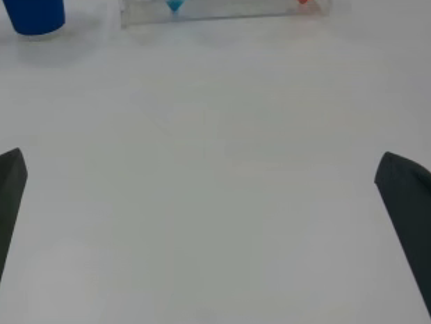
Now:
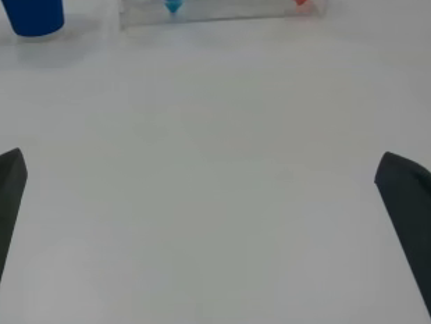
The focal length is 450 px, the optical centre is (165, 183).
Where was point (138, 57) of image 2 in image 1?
[139, 56]
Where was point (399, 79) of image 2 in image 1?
[402, 79]
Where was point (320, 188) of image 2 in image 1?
[323, 188]
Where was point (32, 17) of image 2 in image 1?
[33, 15]
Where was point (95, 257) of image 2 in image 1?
[96, 258]
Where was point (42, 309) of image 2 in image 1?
[43, 310]
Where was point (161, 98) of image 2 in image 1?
[163, 97]
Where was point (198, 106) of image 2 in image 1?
[199, 105]
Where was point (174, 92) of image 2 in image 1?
[176, 91]
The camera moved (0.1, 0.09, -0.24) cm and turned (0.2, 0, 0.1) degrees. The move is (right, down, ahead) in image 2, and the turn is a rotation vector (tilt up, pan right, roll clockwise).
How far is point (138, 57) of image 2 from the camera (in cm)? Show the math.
In image 1: (139, 56)
Lens distortion: small
Without the rotation = (139, 56) rotated by (-0.2, 0, -0.1) degrees = (139, 58)
Shift in x = 139 - 138 = 1 px, too small to triangulate
Depth: about 46.5 cm
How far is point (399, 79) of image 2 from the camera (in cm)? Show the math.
In image 1: (402, 79)
Lens distortion: small
Without the rotation = (402, 79) rotated by (-0.2, 0, -0.1) degrees = (402, 80)
Shift in x = 402 - 399 = 3 px, too small to triangulate
Depth: about 41.0 cm
